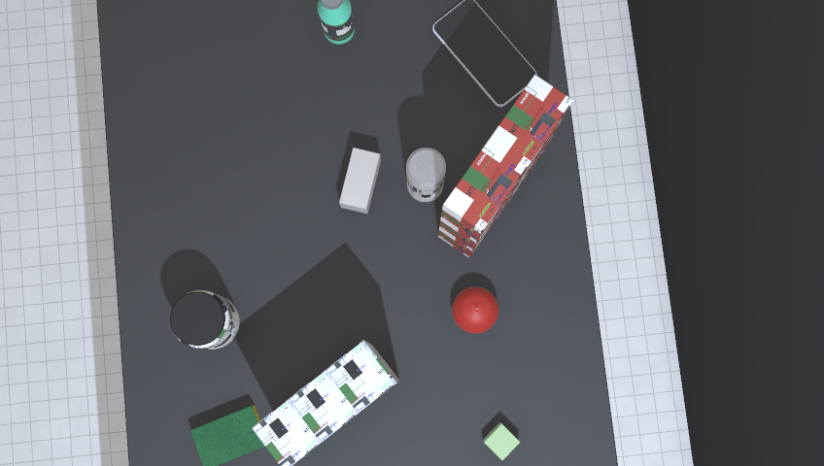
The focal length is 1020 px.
For this image, determine the depth of pixel (x=642, y=302).
A. 0.59 m
B. 1.12 m
C. 4.02 m
D. 2.12 m
Answer: D
What's the z-distance of the cube at (x=500, y=441) from the camera?
A. 1.40 m
B. 0.72 m
C. 0.37 m
D. 2.71 m
Answer: A
How far does the box at (x=501, y=165) lie from the point of view of this shot?
A. 1.19 m
B. 0.57 m
Answer: A
what is distance of pixel (x=531, y=74) to the camera
A. 1.02 m
B. 1.50 m
C. 2.20 m
D. 3.24 m
Answer: B
How much farther into the scene does pixel (x=669, y=208) lie than the can at (x=426, y=174)?
A. 0.70 m
B. 0.49 m
Answer: A
Estimate the distance between the camera and pixel (x=569, y=40).
A. 2.20 m
B. 8.84 m
C. 3.50 m
D. 5.56 m
Answer: A
What is the distance between the camera and the jar at (x=204, y=319)?
A. 0.83 m
B. 1.35 m
Answer: B
The box at (x=501, y=165) from the cube at (x=500, y=441), distance?
A. 0.79 m
B. 0.42 m
C. 0.22 m
D. 0.12 m
Answer: B
